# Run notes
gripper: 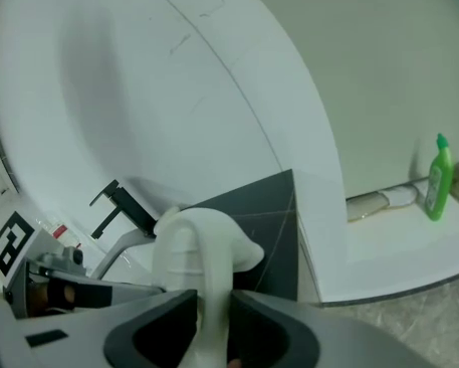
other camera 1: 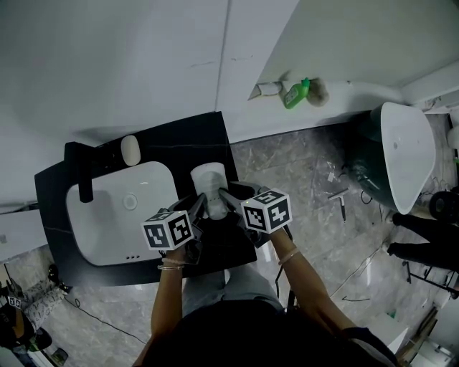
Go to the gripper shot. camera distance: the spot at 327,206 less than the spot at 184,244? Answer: Nope
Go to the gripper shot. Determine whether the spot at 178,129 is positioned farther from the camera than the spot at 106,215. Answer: Nope
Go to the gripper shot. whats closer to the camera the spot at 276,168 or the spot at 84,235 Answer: The spot at 276,168
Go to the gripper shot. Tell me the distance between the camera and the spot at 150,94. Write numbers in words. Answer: Twenty-four centimetres
